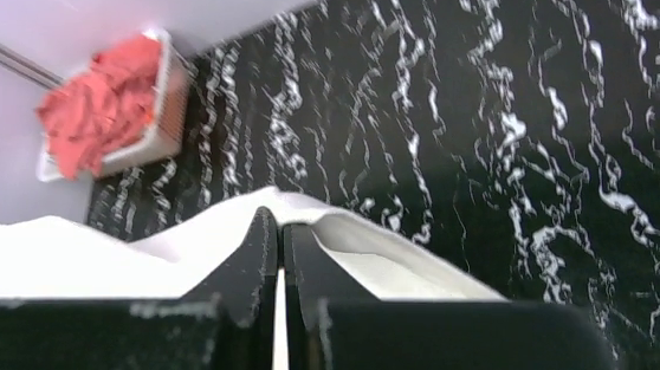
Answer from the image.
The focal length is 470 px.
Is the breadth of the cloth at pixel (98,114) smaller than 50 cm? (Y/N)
Y
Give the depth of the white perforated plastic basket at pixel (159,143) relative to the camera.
approx. 83.5 cm
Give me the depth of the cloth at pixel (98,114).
approx. 85.3 cm
